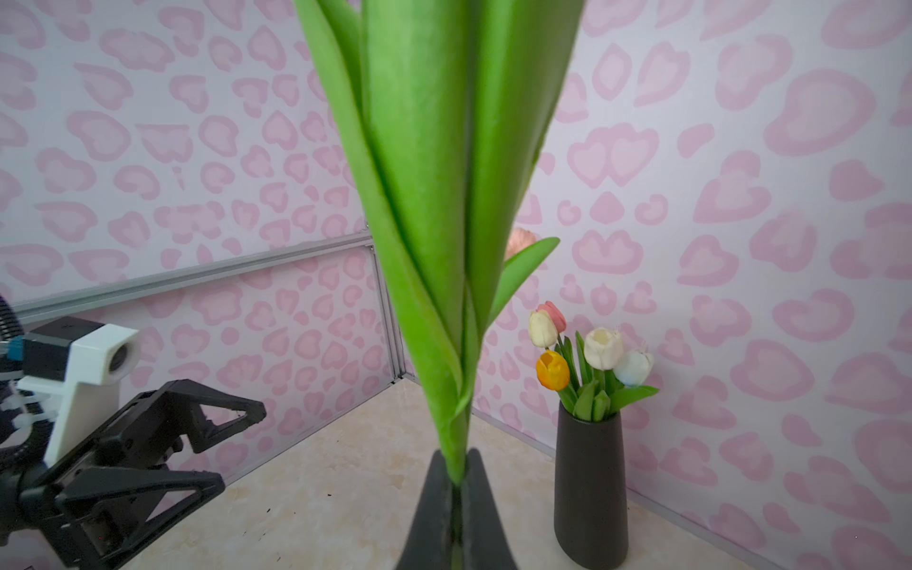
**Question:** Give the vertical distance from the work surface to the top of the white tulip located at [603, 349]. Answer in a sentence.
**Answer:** Its top is 13.0 inches up.

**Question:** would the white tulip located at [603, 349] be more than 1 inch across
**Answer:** Yes

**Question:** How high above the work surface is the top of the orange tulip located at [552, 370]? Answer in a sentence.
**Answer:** It reaches 12.2 inches.

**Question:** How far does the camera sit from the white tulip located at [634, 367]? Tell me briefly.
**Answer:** Maybe 13.8 inches.

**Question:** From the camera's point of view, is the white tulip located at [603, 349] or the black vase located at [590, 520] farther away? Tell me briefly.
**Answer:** The black vase, I'd say.

